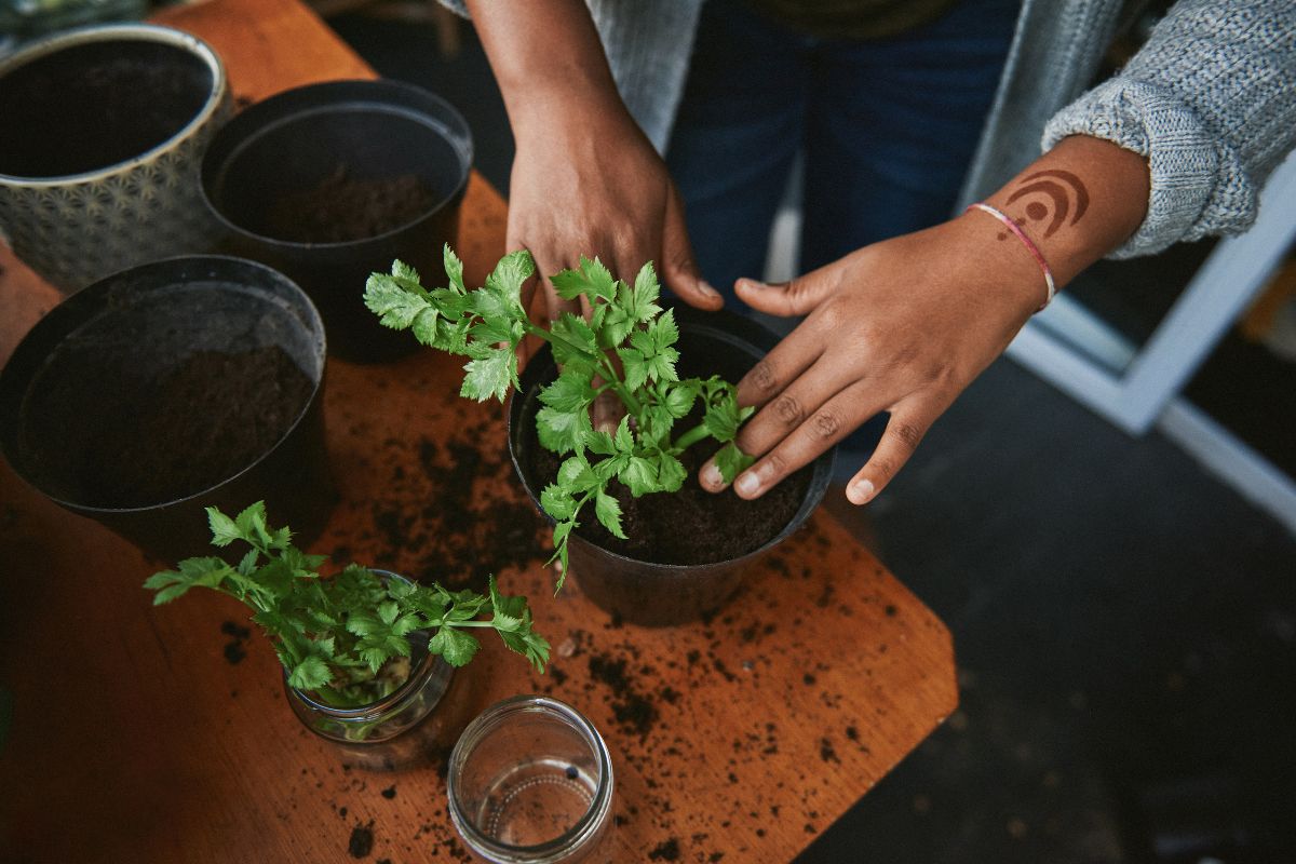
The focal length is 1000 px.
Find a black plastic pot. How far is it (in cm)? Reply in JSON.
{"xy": [650, 577], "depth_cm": 48.0}
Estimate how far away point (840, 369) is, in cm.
51.4
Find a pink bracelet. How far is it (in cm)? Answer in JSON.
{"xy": [1028, 245], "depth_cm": 52.5}
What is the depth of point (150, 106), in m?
0.64
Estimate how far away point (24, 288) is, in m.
0.66
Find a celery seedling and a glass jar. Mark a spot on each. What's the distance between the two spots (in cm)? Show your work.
Celery seedling: pixel (346, 615), depth ≈ 46.6 cm
Glass jar: pixel (388, 715), depth ≈ 47.0 cm
Gap in the image plane ≈ 5.1 cm
Depth gap = 47.0 - 46.6 = 0.4 cm
Total distance = √(gap in the image plane² + depth gap²) = √(5.1² + 0.4²) = 5.1 cm
